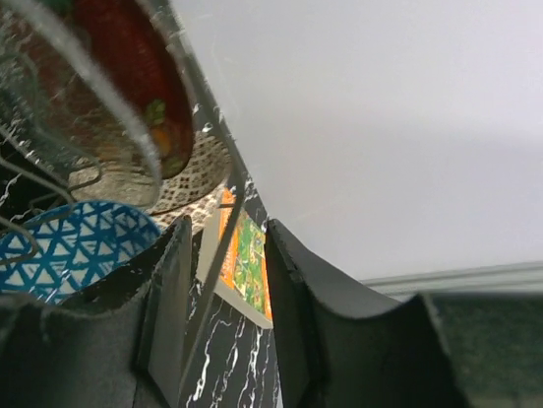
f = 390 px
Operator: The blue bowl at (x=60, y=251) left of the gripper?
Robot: Yes
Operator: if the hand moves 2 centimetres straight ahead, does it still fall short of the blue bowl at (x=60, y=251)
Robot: Yes
